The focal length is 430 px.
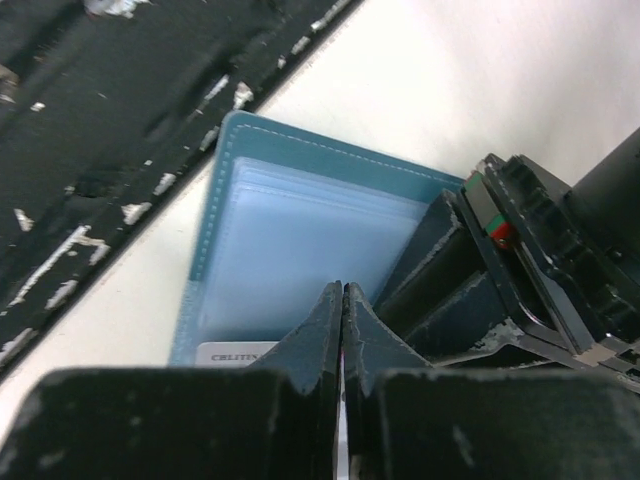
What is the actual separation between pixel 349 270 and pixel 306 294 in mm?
20

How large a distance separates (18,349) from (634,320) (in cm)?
17.3

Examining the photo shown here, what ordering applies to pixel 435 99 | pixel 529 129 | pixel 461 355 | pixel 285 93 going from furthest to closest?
pixel 529 129, pixel 435 99, pixel 285 93, pixel 461 355

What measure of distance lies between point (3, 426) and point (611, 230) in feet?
0.645

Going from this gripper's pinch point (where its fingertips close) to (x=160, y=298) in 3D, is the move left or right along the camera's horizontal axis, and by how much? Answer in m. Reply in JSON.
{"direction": "left", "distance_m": 0.062}

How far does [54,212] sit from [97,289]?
0.027 meters

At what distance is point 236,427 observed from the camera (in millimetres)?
32

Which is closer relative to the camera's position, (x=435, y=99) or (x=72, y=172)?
(x=72, y=172)

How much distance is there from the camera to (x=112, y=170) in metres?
0.132

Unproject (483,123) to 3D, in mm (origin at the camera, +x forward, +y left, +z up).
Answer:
(178, -69, 49)

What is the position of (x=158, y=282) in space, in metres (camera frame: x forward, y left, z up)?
(0.148, 0.054, -0.014)

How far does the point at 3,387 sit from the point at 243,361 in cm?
7.4

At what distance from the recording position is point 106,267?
14.1 centimetres

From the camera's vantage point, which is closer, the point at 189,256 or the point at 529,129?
the point at 189,256

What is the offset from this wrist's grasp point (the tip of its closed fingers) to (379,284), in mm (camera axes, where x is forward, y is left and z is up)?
(34, -18, -2)

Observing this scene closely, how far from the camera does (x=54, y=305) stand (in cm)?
13.8

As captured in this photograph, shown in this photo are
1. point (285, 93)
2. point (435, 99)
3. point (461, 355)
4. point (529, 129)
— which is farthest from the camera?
point (529, 129)

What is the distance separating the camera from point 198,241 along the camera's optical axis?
0.488 feet

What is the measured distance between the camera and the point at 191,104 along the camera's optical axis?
135mm

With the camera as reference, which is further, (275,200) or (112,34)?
(275,200)

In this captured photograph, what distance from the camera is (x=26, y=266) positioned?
0.132m

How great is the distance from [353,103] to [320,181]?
0.030 metres

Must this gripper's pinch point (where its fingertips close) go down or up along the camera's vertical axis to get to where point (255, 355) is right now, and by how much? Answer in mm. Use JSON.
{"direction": "down", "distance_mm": 25}

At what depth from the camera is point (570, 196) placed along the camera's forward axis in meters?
0.134

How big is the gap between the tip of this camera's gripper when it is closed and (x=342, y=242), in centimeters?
2.7

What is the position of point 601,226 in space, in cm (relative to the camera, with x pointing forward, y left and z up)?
(11.9, -8.1, 0.4)

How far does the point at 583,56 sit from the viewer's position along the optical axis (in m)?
0.186
